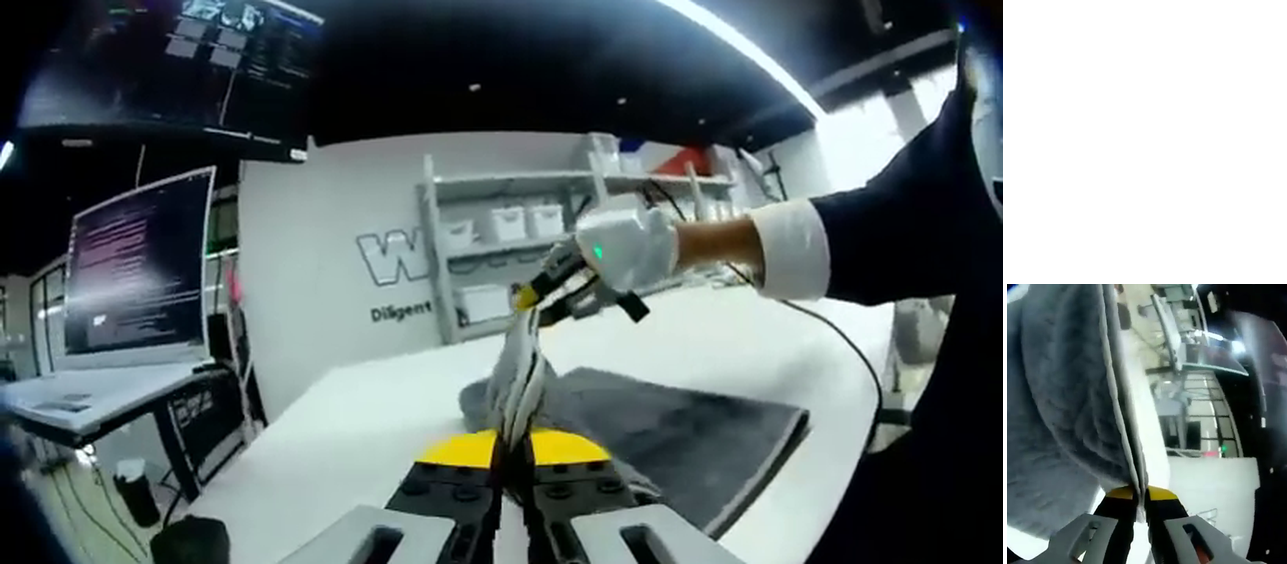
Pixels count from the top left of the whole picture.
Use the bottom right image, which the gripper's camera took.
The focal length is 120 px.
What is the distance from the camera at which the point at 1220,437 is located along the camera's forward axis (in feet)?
10.71

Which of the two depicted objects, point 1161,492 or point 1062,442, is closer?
point 1161,492

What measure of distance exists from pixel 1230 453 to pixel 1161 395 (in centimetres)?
252.4

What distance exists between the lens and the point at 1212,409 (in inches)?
155.38

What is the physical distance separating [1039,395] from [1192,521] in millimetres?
174

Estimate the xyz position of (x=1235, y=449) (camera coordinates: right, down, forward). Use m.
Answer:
(2.563, 0.703, 2.820)

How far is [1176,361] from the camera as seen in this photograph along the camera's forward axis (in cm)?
34.1

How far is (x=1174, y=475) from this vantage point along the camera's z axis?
8.337 ft

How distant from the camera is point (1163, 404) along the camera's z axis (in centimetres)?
221.9

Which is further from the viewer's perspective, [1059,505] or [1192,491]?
[1192,491]

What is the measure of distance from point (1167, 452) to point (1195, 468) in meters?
0.74

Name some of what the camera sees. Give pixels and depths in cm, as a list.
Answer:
- towel [1043, 401]: 9.8 cm

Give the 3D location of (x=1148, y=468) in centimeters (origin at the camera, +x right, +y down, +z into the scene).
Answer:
(0.7, 16.9, 44.9)

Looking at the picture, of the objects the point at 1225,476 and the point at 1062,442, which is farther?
the point at 1225,476

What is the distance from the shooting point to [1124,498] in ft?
0.26

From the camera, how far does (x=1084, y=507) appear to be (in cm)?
15.2

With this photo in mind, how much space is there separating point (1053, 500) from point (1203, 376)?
19.083 feet

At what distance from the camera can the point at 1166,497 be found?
8.3cm
